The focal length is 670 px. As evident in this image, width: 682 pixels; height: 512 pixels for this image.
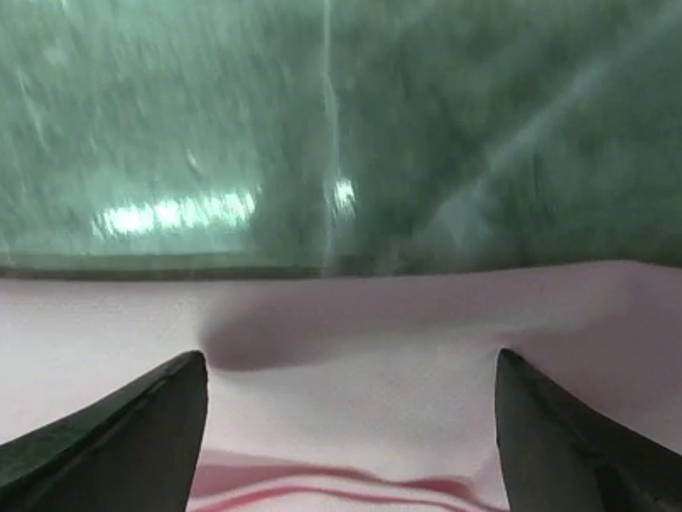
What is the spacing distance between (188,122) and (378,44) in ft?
0.138

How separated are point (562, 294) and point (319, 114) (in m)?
0.061

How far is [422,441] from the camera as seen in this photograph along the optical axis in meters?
0.163

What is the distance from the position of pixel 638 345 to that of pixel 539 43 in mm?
66

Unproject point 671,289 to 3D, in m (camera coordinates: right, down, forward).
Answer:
(0.066, 0.007, 0.130)

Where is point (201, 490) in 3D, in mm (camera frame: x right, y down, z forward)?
(-39, 67, 187)

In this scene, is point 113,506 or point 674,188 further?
point 674,188

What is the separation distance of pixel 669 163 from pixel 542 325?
4.1 centimetres

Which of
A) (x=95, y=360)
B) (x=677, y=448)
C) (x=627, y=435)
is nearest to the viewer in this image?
(x=627, y=435)

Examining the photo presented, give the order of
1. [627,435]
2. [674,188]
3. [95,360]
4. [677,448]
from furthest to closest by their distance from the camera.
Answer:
[95,360] → [677,448] → [674,188] → [627,435]

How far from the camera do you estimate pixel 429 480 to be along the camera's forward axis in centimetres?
16.9

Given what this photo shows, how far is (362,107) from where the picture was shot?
0.416 ft

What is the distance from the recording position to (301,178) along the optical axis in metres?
0.137

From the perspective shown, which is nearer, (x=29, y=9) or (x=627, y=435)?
(x=627, y=435)

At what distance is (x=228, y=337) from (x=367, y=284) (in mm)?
38

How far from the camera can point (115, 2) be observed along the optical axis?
0.417 ft

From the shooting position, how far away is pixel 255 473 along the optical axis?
18.0 cm

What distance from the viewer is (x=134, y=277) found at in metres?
0.158

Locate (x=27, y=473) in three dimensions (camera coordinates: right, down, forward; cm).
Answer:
(-3.8, 2.6, 8.0)

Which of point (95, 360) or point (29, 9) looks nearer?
point (29, 9)

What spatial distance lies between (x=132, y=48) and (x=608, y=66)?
0.088 meters

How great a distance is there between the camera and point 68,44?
0.133 m

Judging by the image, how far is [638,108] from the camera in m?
0.116
